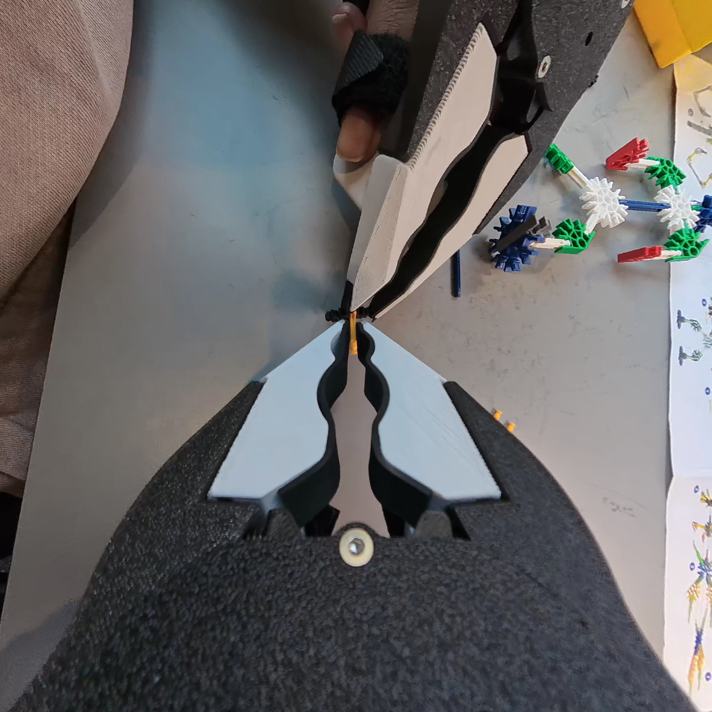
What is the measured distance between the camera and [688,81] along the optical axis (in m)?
0.267

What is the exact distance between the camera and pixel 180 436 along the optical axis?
0.472 ft

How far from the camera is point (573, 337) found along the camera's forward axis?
21.9 centimetres

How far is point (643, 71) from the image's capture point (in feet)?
0.831

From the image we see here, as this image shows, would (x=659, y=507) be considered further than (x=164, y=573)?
Yes

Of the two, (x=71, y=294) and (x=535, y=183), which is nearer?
(x=71, y=294)

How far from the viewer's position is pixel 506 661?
4.0 cm

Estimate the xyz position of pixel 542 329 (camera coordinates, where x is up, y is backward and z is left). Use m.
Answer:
(0.019, -0.211, -0.132)

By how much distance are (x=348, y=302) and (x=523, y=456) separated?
9.7cm

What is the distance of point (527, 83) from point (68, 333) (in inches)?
8.51

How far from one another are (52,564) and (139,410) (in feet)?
0.232

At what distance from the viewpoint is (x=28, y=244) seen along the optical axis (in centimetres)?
11.7

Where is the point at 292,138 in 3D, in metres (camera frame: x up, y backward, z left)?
(0.120, -0.166, 0.035)

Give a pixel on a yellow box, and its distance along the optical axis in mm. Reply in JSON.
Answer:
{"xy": [674, 27], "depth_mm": 235}

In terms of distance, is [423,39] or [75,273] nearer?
[423,39]

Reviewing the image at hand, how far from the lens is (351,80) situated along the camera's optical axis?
110 mm

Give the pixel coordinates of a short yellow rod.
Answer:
(353, 335)

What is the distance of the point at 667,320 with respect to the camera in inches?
9.83

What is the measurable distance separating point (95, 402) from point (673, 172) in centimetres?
42.1
